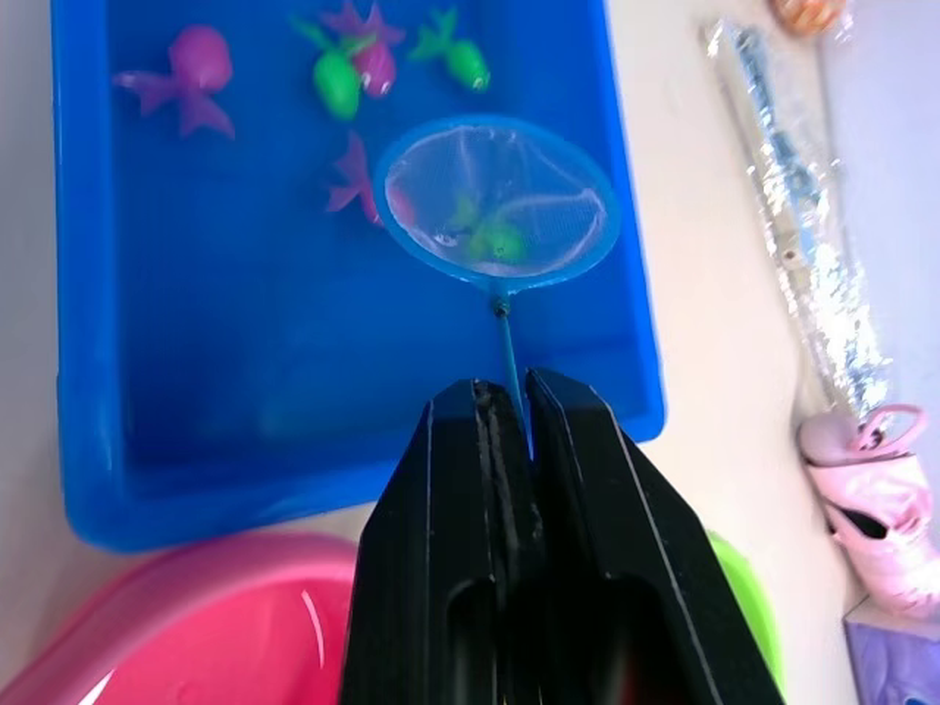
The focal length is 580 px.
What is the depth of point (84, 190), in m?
0.117
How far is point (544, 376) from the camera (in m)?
0.086
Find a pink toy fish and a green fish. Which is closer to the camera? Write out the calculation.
Pink toy fish: pixel (200, 62), depth ~ 18.6 cm
Green fish: pixel (461, 55), depth ~ 25.4 cm
Depths: 18.6 < 25.4
Closer: pink toy fish
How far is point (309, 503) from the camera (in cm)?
14.8
